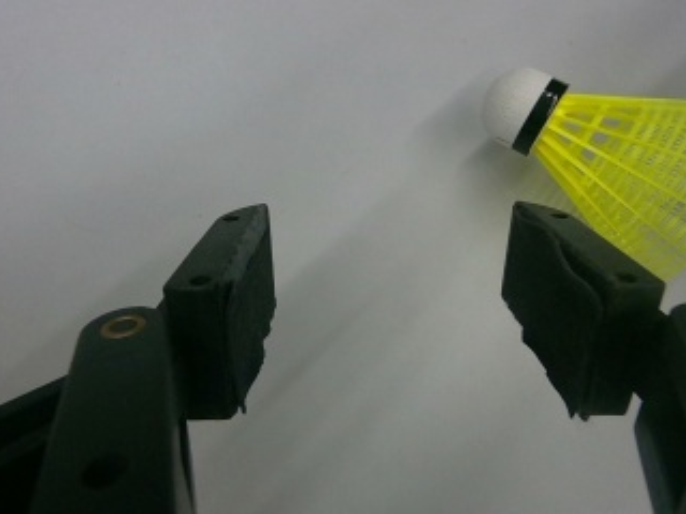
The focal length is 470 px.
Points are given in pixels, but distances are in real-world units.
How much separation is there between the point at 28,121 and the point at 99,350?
138 millimetres

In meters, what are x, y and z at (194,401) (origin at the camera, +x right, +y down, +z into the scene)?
(-0.025, 0.025, 0.080)

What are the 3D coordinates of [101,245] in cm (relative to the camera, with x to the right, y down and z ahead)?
(-8.2, -0.4, 16.0)

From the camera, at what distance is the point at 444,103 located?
19.2 centimetres

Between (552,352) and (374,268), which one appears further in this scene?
(374,268)

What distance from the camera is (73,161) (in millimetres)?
165

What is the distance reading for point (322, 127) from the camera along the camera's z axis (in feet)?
0.595

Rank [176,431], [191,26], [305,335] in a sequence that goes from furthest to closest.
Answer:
[191,26] → [305,335] → [176,431]

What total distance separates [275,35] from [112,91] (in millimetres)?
66

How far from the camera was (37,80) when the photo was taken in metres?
0.170

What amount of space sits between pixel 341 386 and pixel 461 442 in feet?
0.153

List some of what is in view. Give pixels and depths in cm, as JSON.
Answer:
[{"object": "shuttlecock", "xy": [644, 150], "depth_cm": 14.4}]

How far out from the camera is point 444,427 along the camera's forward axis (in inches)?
6.35

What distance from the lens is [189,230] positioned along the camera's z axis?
0.165 metres

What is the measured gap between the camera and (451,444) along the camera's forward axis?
160 millimetres

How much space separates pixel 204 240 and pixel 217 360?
27mm

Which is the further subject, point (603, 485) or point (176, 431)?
point (603, 485)

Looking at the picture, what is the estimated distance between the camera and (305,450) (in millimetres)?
153
